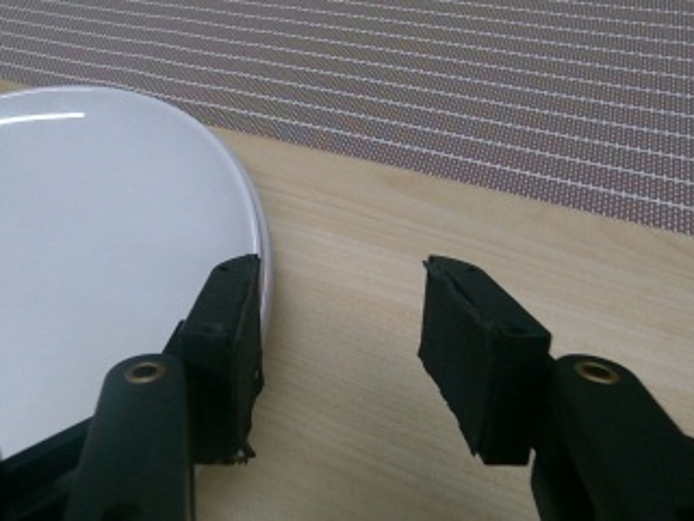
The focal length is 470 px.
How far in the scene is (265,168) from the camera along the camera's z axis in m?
0.202

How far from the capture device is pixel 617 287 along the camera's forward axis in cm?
16.7

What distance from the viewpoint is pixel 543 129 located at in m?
0.208

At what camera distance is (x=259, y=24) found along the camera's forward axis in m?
0.260

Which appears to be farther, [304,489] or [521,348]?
[304,489]

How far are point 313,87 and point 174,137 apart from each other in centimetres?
7.9

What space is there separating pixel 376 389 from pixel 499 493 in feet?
0.143

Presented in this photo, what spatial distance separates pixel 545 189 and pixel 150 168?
0.155 meters

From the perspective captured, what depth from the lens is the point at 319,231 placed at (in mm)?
184

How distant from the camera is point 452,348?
85 mm

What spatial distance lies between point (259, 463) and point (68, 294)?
0.095 metres

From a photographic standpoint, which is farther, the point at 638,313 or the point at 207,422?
the point at 638,313

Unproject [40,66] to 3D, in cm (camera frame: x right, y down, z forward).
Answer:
(-17.5, -11.1, 25.1)

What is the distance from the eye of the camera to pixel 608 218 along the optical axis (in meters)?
0.182

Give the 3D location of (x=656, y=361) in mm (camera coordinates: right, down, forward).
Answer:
(94, 31, 153)

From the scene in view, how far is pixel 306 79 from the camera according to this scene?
9.17 inches

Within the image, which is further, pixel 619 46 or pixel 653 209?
pixel 619 46

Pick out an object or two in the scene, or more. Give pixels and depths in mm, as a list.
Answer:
- plate (40, 250): 174 mm
